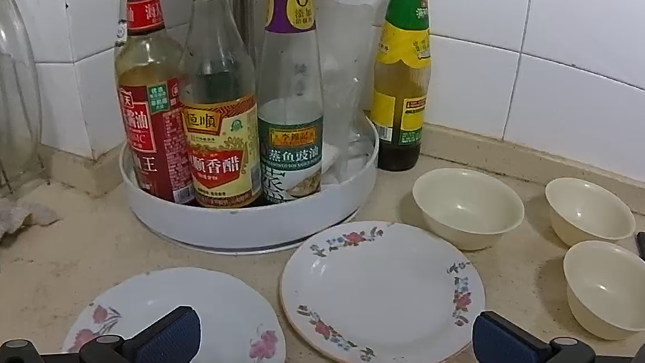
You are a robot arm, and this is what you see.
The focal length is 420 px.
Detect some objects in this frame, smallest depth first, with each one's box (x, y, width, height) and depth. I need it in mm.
- cream bowl: [545, 178, 91, 68], 450 mm
- cream bowl: [412, 168, 112, 82], 452 mm

